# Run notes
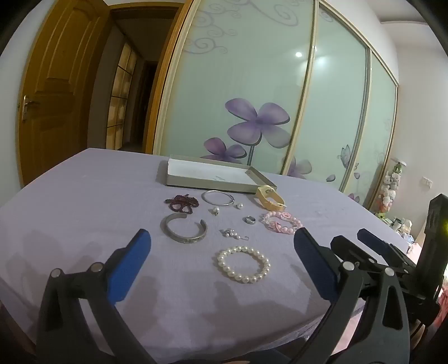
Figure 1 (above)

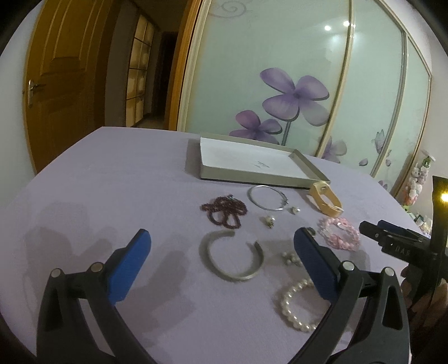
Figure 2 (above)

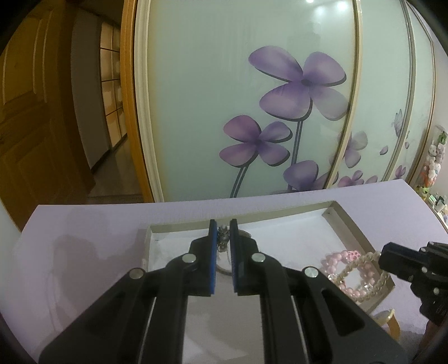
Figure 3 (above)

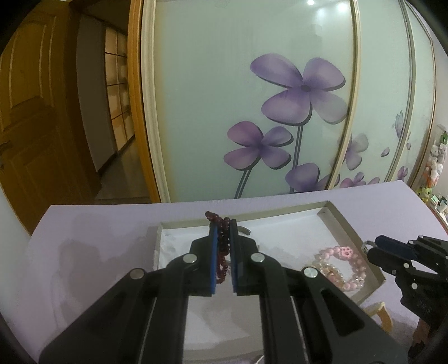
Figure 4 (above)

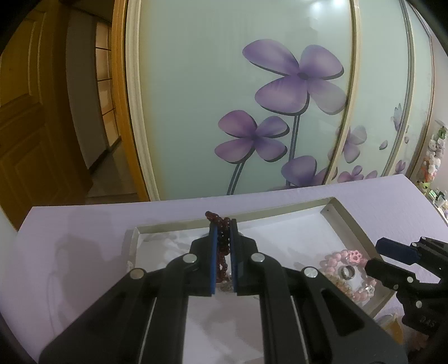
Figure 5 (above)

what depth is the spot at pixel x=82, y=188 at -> 1268 mm
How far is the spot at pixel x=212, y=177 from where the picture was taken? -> 663 mm
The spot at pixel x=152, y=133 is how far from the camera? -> 516 mm
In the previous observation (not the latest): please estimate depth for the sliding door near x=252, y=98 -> 527 mm
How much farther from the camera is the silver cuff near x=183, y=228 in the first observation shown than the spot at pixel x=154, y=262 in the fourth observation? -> 78 mm
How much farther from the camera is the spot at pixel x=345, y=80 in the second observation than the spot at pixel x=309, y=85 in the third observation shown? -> 189 mm
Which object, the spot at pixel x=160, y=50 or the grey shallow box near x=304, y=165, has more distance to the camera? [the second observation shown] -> the spot at pixel x=160, y=50
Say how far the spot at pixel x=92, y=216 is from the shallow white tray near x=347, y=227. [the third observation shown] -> 434 mm
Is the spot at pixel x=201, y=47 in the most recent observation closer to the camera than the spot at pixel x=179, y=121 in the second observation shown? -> yep
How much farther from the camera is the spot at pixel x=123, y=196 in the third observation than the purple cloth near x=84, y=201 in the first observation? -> 1196 mm
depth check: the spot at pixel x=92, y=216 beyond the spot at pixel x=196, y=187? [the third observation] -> nope
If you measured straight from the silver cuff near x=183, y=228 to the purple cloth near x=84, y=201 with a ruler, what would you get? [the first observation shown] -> 196 mm
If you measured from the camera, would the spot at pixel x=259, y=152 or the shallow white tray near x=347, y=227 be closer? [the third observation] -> the shallow white tray near x=347, y=227
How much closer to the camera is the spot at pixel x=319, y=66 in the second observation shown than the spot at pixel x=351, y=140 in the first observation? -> 563 mm
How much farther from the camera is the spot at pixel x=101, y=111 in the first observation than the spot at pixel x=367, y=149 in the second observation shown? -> 801 mm
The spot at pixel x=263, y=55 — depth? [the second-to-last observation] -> 439 mm
